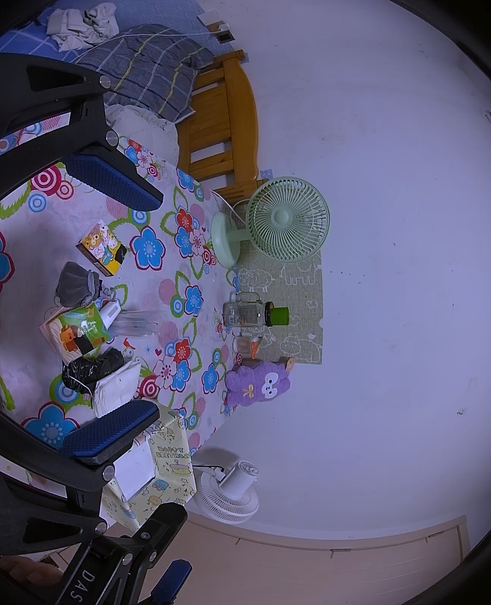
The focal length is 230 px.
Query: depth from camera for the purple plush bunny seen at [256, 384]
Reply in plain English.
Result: The camera is 0.689 metres from the purple plush bunny seen at [256, 384].
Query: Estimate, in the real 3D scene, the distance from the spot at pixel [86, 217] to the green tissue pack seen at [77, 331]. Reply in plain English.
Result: Approximately 0.169 metres.
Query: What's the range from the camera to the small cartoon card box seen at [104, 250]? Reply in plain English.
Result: The camera is 0.292 metres from the small cartoon card box seen at [104, 250].
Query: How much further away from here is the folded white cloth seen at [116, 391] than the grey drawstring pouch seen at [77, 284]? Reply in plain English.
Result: Estimated 0.041 metres.
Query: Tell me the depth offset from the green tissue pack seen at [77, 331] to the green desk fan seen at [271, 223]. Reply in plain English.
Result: Roughly 0.285 metres.
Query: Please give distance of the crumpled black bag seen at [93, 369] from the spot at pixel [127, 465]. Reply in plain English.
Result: Looks like 0.200 metres.
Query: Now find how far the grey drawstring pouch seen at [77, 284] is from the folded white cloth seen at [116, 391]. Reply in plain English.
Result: Looks like 0.154 metres.
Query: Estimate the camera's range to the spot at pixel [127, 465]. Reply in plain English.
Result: The depth is 0.308 metres.
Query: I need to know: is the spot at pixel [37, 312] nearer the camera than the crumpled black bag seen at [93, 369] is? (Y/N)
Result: Y
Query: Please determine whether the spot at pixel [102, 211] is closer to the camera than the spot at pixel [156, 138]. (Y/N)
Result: Y
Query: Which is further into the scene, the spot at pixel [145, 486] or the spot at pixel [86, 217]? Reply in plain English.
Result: the spot at pixel [145, 486]
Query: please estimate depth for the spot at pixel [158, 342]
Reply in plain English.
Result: Close to 0.434 metres.
